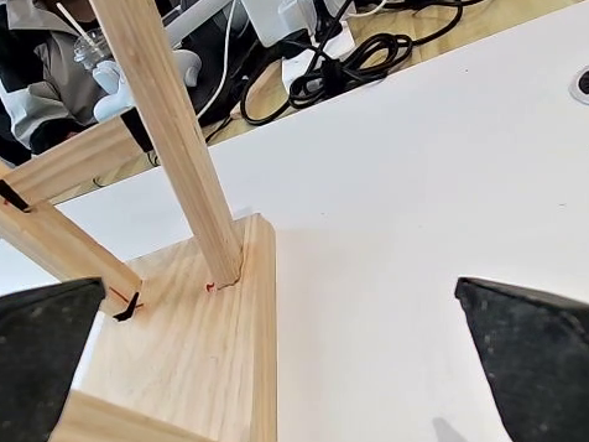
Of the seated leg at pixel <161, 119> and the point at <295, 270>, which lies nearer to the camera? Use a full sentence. In the depth comparison of the seated leg at pixel <161, 119> and the point at <295, 270>, the closer one is the seated leg at pixel <161, 119>.
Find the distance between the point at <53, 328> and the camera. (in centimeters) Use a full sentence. In this image, the depth of the point at <53, 328> is roughly 7.1 centimeters.
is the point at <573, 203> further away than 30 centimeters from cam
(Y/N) N
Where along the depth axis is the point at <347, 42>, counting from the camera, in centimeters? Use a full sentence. Relative to the camera, the point at <347, 42> sits at a depth of 46.1 centimeters.
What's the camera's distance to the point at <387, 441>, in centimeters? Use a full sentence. In this image, the depth of the point at <387, 441> is roughly 16.6 centimeters.
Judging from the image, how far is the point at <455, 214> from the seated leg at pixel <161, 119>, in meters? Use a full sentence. The seated leg at pixel <161, 119> lies at a distance from the point at <455, 214> of about 0.182 meters.
